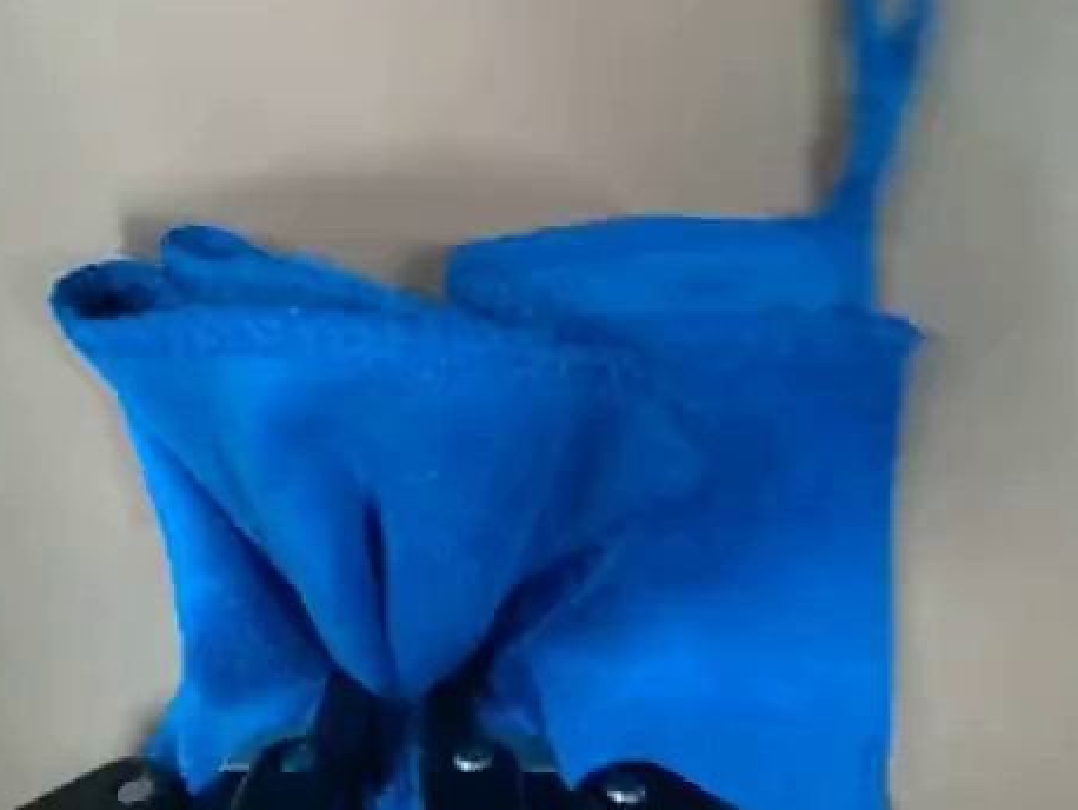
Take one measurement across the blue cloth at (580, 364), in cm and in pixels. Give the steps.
True size ≈ 12.1 cm
Opposite edges: (74, 339), (899, 380)
Apparent size = √((899 − 74)² + (380 − 339)²) = 826 px
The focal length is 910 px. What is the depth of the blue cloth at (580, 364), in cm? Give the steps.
Depth = focal length × true size / apparent size = 910 × 12.1 / 826 = 13.3 cm
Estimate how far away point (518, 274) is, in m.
0.137
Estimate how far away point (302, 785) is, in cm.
10.3
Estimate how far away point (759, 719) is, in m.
0.153
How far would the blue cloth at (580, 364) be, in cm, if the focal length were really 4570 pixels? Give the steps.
Depth = focal length × true size / apparent size = 4570 × 12.1 / 826 = 66.9 cm
